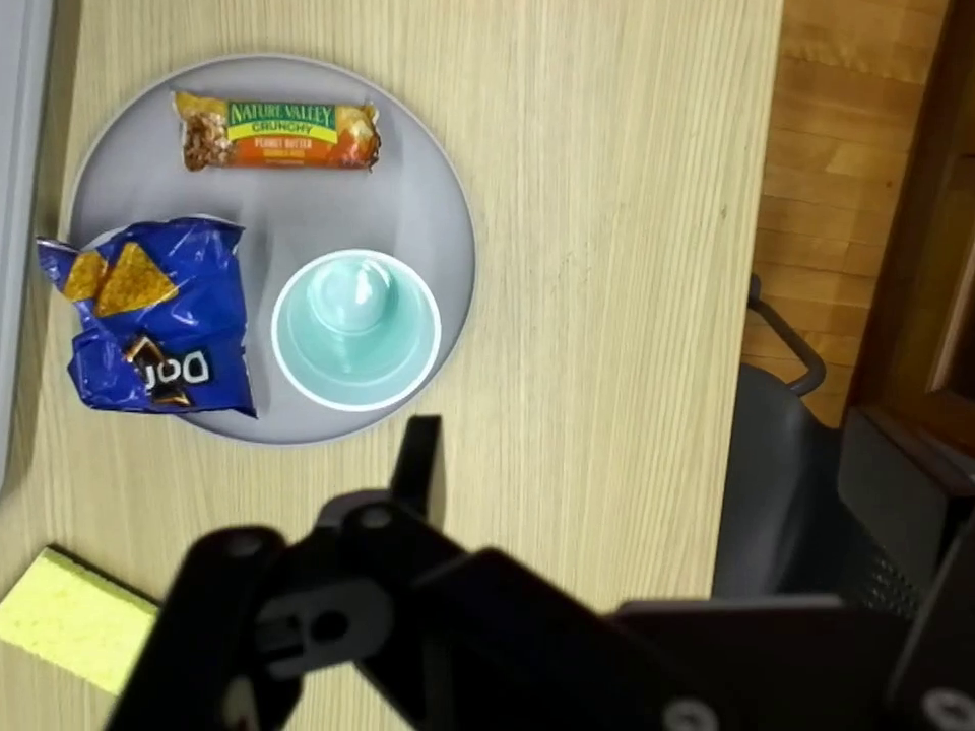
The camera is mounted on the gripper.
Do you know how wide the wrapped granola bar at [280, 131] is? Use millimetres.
40 millimetres.
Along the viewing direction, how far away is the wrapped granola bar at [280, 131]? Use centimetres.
46.4 centimetres.
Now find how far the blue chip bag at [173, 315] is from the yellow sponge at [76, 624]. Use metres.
0.251 metres.
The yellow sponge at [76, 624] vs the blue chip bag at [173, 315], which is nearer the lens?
The blue chip bag.
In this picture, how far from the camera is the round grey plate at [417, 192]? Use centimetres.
51.3 centimetres.
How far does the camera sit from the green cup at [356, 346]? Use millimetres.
516 millimetres.
